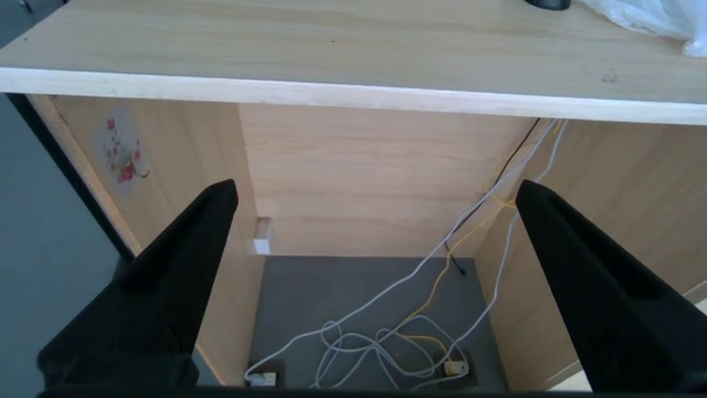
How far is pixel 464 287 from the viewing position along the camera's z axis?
120.7 centimetres

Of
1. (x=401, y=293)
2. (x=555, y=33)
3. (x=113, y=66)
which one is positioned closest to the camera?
(x=113, y=66)

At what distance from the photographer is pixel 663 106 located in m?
0.263

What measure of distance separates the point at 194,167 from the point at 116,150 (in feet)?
0.630

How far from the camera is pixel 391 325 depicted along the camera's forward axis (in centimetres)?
111.7

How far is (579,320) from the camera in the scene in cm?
9.7

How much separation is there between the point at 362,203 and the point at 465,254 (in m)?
0.448

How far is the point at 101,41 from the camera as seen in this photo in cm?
26.5

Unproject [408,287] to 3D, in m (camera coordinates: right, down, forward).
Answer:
(0.187, 0.257, 1.189)

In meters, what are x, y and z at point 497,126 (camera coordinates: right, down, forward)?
(0.351, -0.196, 0.869)

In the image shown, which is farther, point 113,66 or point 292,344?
point 292,344

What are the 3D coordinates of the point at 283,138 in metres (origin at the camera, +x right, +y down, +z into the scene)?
(-0.161, -0.167, 0.874)

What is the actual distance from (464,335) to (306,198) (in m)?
0.636

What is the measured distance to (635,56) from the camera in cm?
31.4

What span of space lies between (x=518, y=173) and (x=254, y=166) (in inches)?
27.48

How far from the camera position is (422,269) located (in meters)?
1.233

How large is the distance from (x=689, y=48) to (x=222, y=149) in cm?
67.2

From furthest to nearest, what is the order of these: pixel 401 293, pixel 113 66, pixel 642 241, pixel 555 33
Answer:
pixel 401 293 > pixel 642 241 > pixel 555 33 > pixel 113 66

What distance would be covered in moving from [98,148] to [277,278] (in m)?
0.871

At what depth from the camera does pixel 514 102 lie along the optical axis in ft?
0.831

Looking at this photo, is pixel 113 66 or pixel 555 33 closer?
pixel 113 66

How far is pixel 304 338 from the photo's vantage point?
1078mm

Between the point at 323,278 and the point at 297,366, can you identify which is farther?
the point at 323,278
